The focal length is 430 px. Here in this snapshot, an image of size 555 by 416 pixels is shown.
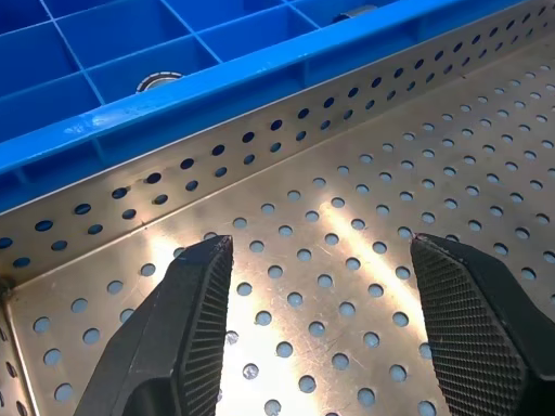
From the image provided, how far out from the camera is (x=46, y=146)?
0.513ft

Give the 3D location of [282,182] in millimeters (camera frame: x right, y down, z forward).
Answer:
(3, -14, 229)

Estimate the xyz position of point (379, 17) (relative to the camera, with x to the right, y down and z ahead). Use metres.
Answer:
(0.054, -0.100, 0.222)

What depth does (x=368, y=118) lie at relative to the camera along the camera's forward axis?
25.7 centimetres

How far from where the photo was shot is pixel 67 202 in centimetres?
17.1

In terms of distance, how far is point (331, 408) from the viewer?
0.167m

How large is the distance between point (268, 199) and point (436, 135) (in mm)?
112

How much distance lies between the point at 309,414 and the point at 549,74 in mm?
276

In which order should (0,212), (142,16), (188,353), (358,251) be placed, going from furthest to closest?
(142,16) > (358,251) > (0,212) > (188,353)

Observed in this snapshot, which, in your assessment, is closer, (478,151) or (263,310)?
(263,310)

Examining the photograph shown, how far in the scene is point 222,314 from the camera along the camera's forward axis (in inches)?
3.49

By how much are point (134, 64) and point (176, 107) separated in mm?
70

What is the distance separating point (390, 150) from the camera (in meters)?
0.248

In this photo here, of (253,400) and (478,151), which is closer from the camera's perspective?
(253,400)

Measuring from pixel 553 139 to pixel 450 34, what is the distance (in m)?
0.091

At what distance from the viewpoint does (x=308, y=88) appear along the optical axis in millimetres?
208

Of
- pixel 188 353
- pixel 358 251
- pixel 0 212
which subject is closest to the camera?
pixel 188 353

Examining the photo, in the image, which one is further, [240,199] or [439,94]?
[439,94]

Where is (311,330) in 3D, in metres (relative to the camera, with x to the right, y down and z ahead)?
(0.015, 0.053, 0.185)

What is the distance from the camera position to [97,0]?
280 millimetres

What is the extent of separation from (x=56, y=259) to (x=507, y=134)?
0.844 ft

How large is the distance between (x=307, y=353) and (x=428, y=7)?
19.1cm

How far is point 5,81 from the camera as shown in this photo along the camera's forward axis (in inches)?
9.08
